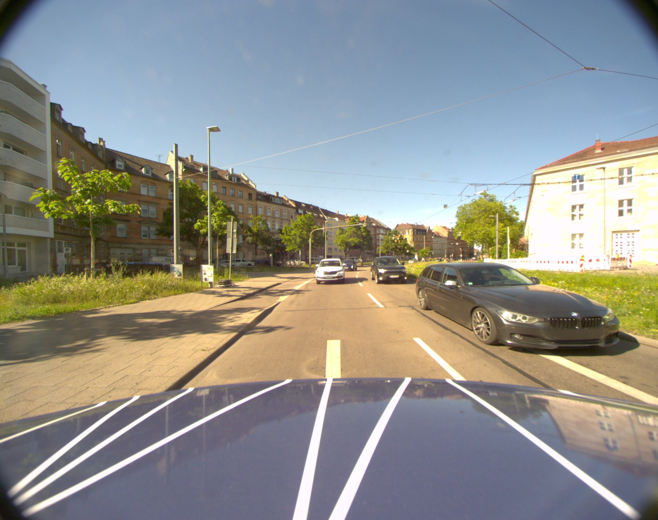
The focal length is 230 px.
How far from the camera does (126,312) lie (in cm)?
704

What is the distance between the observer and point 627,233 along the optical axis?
25893 millimetres

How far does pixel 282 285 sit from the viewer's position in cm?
1635

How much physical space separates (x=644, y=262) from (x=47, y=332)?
43635 mm

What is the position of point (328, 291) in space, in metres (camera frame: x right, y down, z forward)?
(-0.08, 1.53, 12.38)

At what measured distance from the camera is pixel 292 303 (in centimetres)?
938

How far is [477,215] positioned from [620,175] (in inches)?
1159

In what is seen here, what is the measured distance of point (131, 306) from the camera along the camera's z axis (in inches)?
303

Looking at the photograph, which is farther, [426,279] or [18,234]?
[18,234]

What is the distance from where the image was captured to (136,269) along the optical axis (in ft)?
63.5

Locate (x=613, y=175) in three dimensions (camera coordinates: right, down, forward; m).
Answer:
(32.17, -9.85, 26.28)

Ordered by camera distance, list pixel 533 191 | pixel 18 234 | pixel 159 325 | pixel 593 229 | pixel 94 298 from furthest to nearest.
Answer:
pixel 533 191 > pixel 593 229 > pixel 18 234 > pixel 94 298 > pixel 159 325

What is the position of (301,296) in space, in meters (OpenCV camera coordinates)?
(-1.35, 1.60, 10.89)

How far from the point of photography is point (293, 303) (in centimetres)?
918

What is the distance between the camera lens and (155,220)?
4002 centimetres

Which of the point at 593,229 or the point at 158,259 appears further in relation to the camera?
the point at 158,259

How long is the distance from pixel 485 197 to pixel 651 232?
115ft

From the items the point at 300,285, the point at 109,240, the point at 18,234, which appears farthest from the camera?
the point at 109,240

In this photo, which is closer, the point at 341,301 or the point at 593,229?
the point at 341,301

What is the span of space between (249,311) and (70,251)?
2947cm

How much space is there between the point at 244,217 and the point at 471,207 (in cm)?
5449

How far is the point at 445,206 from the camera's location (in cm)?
1939

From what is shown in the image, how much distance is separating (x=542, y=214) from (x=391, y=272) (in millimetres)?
30018
